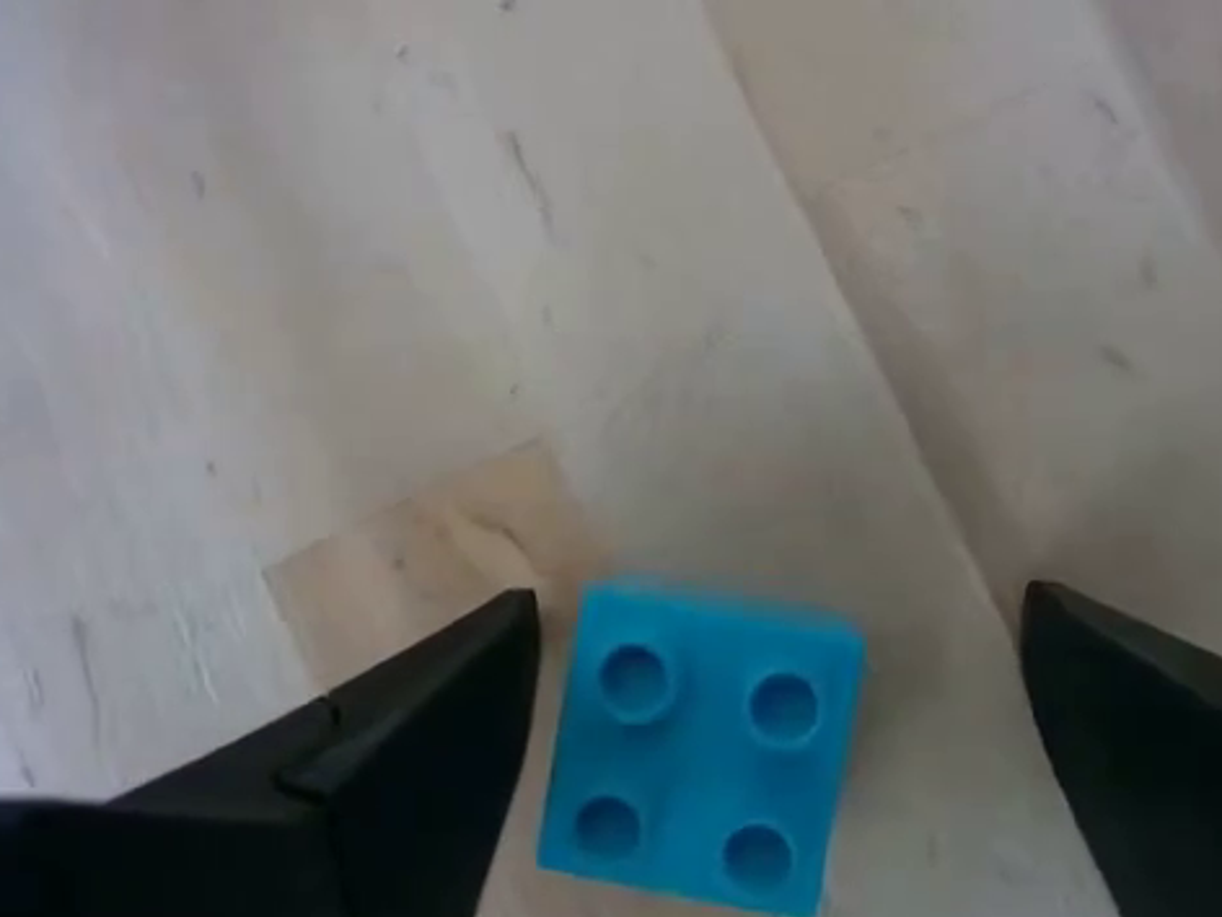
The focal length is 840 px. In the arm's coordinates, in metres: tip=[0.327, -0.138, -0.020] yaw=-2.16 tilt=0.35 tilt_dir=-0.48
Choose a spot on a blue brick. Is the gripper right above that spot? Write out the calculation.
Blue brick: at (710, 695)
Spot straight below the gripper: (786, 622)
Error right in the picture ≈ -0.009 m
Error up in the picture ≈ -0.004 m
Picture right, in the arm's axes = (cos(yaw), sin(yaw)) = (cos(-2.16), sin(-2.16)) = (-0.556, -0.831)
Picture up, in the arm's axes = (-sin(yaw), cos(yaw)) = (0.831, -0.556)
Move = error right × picture right + error up × picture up = -0.009 × (-0.556, -0.831) + (-0.004) × (0.831, -0.556) = (0.002, 0.010) m
Goal = tip + move = (0.327, -0.138) + (0.002, 0.010) = (0.329, -0.128) m
Distance to move = √(0.002² + 0.010²) = 0.010 m
Lined up (within 0.02 m)? 0.010 < 0.02, so yes
